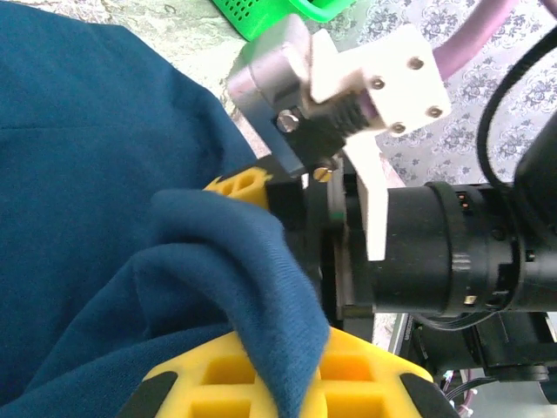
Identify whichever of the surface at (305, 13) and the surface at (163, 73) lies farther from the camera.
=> It's the surface at (305, 13).
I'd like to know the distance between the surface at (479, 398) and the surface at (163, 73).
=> 22.5 inches or so.
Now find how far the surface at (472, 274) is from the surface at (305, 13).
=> Around 13.3 inches.
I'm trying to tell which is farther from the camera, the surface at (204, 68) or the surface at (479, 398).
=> The surface at (479, 398) sits farther back.
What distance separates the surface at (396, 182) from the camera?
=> About 22.6 inches.
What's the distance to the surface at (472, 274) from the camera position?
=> Somewhere near 5.1 inches.
